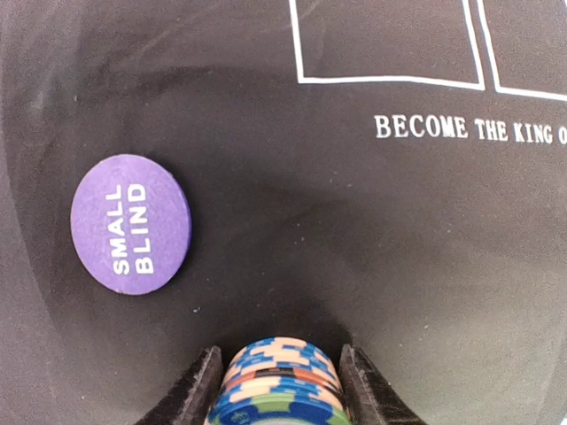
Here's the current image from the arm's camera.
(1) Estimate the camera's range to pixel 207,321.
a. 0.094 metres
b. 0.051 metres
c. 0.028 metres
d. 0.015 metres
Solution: a
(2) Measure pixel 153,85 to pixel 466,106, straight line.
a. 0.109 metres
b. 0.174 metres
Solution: a
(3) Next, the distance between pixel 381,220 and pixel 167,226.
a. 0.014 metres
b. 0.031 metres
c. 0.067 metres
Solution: c
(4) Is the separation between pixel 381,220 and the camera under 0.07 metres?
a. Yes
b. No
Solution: b
